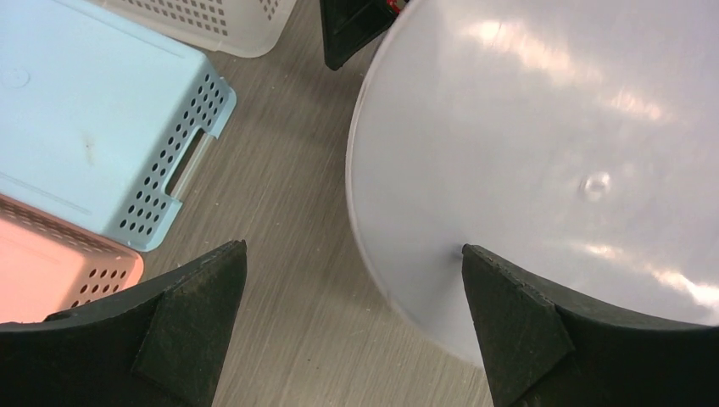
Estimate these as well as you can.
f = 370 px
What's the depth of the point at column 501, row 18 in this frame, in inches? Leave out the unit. 5.3
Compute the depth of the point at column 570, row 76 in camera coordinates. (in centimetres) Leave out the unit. 14.2
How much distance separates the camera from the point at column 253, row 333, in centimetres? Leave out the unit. 38.4
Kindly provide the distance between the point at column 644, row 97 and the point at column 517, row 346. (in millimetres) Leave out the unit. 118
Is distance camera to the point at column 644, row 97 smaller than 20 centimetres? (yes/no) yes
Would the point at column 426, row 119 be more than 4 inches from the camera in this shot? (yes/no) yes
